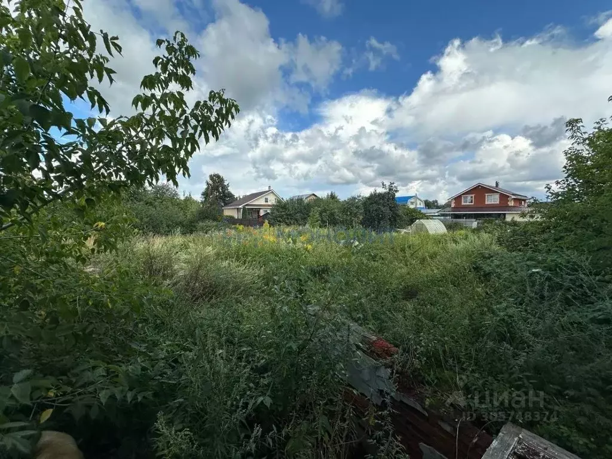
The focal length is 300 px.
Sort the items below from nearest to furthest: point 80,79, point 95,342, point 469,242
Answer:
point 80,79, point 95,342, point 469,242

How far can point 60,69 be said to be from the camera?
119 centimetres

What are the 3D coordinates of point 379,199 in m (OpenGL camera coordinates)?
(4.52, 1.85, -18.20)

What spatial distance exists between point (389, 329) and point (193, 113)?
2445 mm

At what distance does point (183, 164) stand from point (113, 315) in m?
0.95

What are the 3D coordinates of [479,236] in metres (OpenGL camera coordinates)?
(4.03, -0.17, -6.91)

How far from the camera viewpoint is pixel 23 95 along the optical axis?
1012mm

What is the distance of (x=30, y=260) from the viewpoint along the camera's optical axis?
1927 mm

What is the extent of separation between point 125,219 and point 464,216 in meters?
44.5

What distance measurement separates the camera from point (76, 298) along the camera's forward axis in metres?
1.61

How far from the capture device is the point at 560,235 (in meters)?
4.26

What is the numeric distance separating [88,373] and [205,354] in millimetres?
568

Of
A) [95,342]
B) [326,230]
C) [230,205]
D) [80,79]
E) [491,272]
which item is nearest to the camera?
[80,79]

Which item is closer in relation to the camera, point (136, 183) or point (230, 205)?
point (136, 183)

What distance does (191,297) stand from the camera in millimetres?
3955

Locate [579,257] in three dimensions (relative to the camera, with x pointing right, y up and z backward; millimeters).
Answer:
(2922, -303, -3180)

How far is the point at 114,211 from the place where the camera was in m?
2.06

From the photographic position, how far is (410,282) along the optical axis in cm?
433

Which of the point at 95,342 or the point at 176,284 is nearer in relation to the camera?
the point at 95,342

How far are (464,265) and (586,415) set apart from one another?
322 cm

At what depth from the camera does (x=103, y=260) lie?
4734mm

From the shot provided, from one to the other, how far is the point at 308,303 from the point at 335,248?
411 cm

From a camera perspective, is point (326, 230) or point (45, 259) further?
point (326, 230)
